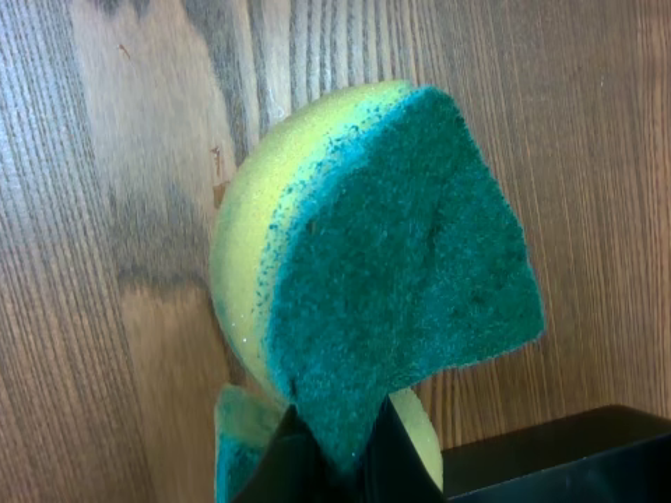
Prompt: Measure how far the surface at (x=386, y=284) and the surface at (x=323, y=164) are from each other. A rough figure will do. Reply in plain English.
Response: Straight-line distance, the surface at (x=386, y=284) to the surface at (x=323, y=164): 23 mm.

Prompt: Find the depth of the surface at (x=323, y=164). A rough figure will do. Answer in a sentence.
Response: Along the camera's viewing axis, the surface at (x=323, y=164) is 72 mm out.

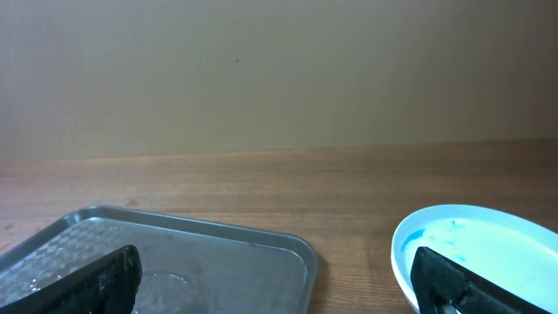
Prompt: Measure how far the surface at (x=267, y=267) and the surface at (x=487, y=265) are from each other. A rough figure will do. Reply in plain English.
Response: Straight-line distance, the surface at (x=267, y=267) to the surface at (x=487, y=265): 235 mm.

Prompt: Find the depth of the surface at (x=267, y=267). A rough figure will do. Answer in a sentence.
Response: Along the camera's viewing axis, the surface at (x=267, y=267) is 330 mm out.

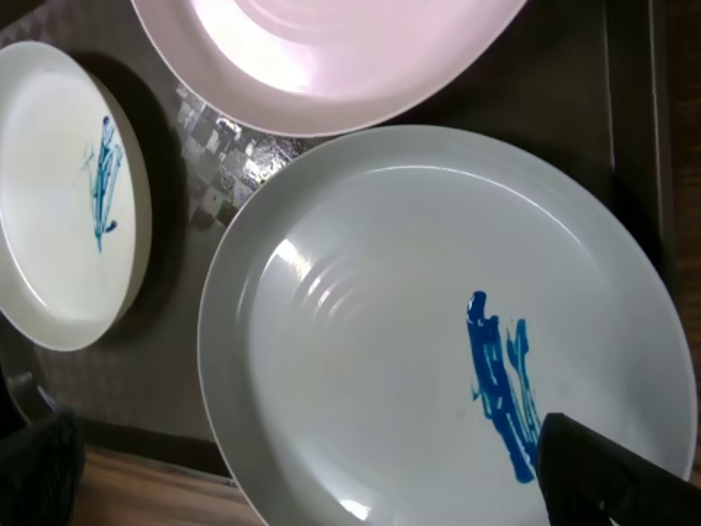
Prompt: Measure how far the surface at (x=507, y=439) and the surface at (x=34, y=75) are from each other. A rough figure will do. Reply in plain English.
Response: Straight-line distance, the surface at (x=507, y=439) to the surface at (x=34, y=75): 323 mm.

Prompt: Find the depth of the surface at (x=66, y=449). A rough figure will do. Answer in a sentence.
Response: Along the camera's viewing axis, the surface at (x=66, y=449) is 84 mm out.

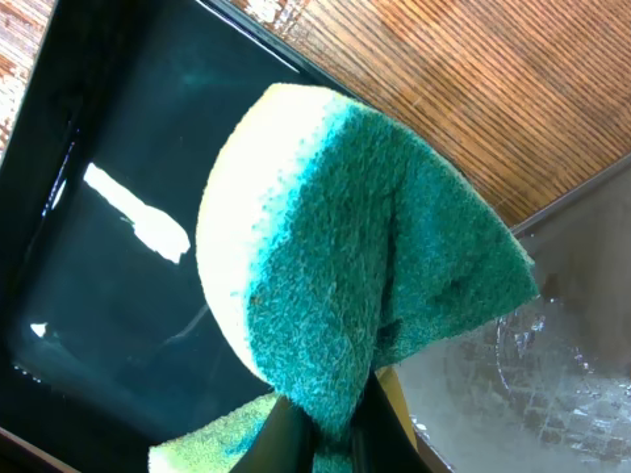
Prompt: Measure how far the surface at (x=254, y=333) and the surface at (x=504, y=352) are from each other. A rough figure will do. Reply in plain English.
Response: Straight-line distance, the surface at (x=254, y=333) to the surface at (x=504, y=352): 201 mm.

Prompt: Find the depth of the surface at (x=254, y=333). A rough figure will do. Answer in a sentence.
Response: Along the camera's viewing axis, the surface at (x=254, y=333) is 74 mm out.

